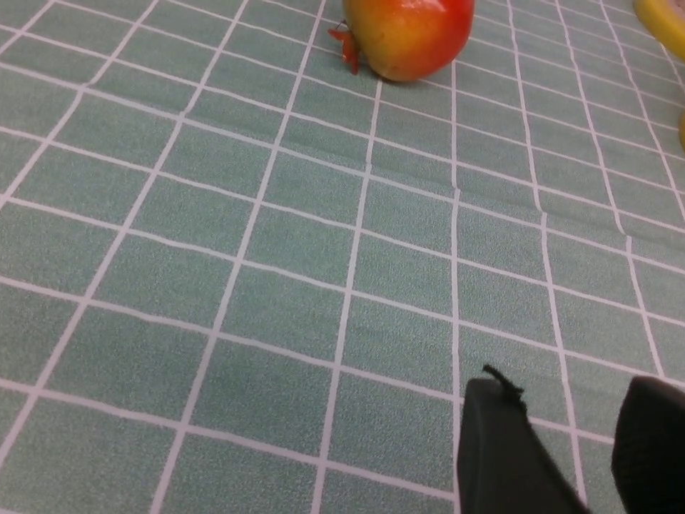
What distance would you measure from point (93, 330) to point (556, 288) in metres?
0.206

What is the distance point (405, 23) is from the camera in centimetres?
35.3

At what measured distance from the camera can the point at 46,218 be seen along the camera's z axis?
9.70 inches

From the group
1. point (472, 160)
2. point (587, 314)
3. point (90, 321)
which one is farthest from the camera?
point (472, 160)

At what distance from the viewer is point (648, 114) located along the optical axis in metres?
0.464

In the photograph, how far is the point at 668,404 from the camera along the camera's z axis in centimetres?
10.6

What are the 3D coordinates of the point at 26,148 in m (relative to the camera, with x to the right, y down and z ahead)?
(-0.133, -0.045, 0.267)

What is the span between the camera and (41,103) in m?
0.289

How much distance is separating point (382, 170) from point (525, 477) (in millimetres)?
256

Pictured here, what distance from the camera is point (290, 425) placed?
0.219m

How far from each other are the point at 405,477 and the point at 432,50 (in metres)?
0.240

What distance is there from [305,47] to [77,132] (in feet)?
0.536

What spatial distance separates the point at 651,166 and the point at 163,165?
0.302m

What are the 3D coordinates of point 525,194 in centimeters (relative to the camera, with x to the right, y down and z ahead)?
(9.9, -3.4, 35.5)

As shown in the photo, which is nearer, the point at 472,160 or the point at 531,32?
the point at 472,160

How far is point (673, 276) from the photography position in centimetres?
34.0

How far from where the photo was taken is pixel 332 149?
333 mm

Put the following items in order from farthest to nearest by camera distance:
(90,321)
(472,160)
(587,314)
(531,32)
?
(531,32) → (472,160) → (587,314) → (90,321)

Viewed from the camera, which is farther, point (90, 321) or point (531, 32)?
point (531, 32)

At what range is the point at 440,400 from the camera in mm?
243

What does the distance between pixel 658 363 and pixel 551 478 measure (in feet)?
0.773

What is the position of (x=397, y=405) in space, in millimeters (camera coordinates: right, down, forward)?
(20, 55, 236)
